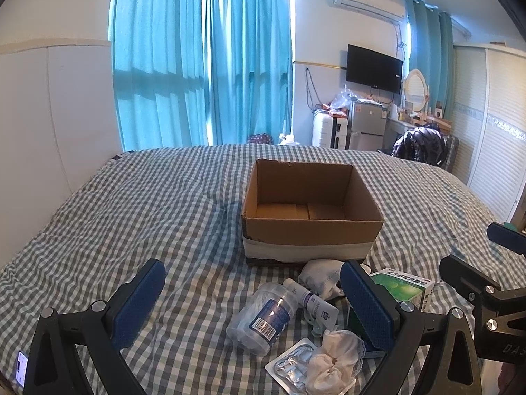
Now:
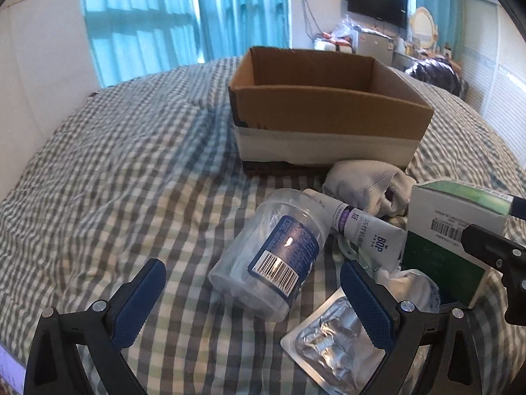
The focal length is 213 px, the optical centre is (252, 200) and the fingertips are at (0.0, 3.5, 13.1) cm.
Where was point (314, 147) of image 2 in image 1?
[295, 252]
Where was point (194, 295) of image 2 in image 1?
[215, 340]
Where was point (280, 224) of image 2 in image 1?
[267, 304]
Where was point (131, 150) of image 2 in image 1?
[163, 236]
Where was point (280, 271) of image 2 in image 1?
[266, 328]
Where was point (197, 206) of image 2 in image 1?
[216, 286]
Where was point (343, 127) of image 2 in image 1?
[314, 242]
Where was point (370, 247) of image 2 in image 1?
[320, 317]
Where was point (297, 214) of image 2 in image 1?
[277, 298]
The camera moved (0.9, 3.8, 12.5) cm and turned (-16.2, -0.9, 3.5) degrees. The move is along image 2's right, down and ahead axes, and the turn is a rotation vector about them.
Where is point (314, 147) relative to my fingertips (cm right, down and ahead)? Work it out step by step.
In image 1: (295, 252)
Lens distortion: too large to triangulate
Depth ≈ 20.7 cm
Right of the camera ≈ 6.4 cm
Down from the camera ≈ -5.4 cm
Offset = (right, down, depth) − fingertips = (6.4, -5.4, 20.7) − (0.0, 3.5, 13.1) = (6.4, -8.9, 7.6) cm
Between the fingers? no
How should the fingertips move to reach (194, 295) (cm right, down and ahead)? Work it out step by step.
In image 1: (215, 340)
Lens distortion: too large to triangulate
Depth ≈ 15.0 cm
Right of the camera ≈ -4.5 cm
Down from the camera ≈ 7.4 cm
Offset = (right, down, depth) − fingertips = (-4.5, 7.4, 15.0) − (0.0, 3.5, 13.1) = (-4.5, 3.9, 1.9) cm
Between the fingers? no
